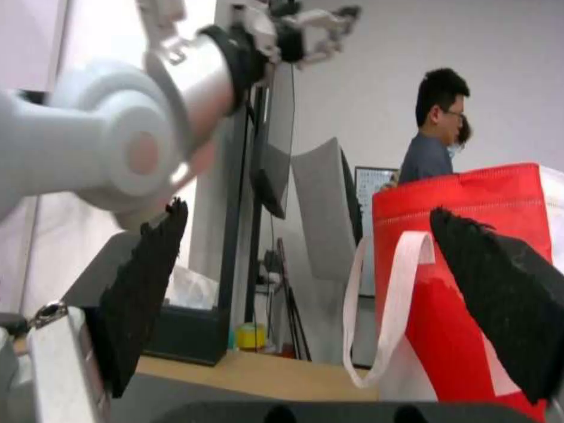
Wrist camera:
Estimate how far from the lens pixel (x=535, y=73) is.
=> Roughly 282cm from the viewpoint.
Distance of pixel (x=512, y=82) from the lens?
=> Approximately 285cm.
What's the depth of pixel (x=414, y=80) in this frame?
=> 301cm from the camera.
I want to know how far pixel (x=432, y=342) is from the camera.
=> I'd say 25cm.
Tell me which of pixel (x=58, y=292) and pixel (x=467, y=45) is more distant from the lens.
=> That would be pixel (x=467, y=45).
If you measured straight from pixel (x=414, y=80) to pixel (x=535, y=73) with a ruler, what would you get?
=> ~112cm
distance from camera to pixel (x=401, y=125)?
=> Close to 299cm.
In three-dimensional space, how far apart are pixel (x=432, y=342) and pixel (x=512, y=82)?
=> 354cm
